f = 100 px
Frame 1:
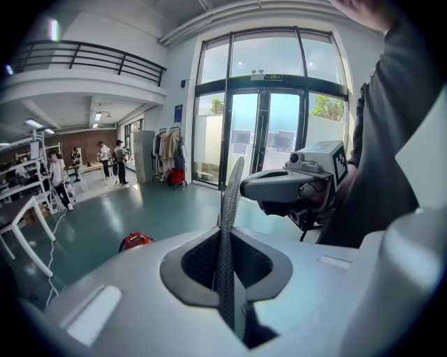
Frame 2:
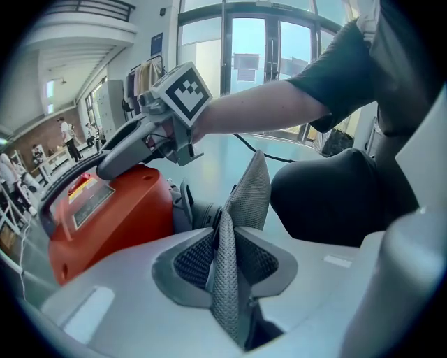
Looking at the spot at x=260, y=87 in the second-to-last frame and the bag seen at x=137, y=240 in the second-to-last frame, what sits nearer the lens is the bag seen at x=137, y=240 in the second-to-last frame.
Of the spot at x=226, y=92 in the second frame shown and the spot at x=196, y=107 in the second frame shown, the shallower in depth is the spot at x=196, y=107 in the second frame shown.
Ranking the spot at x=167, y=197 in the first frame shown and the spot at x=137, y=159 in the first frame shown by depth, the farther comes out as the spot at x=137, y=159 in the first frame shown.
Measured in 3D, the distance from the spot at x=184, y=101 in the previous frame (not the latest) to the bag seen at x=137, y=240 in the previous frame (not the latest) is 9.3 ft.
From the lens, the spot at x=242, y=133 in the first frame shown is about 7.0 ft away.
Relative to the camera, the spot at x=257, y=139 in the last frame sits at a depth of 5.7 ft.
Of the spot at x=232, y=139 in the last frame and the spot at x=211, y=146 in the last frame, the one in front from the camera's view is the spot at x=211, y=146 in the last frame.
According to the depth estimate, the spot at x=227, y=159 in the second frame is 3.7 ft from the camera.
